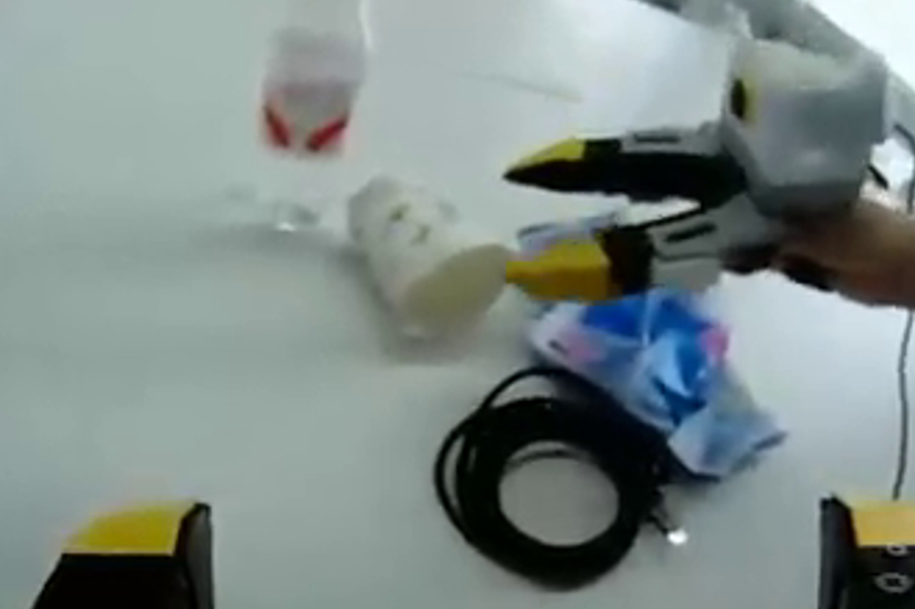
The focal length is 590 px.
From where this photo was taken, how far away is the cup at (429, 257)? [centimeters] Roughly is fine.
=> It's about 29 cm away.
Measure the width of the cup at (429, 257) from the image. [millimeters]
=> 63 mm wide.
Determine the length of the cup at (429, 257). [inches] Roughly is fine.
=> Best guess, 4 in.
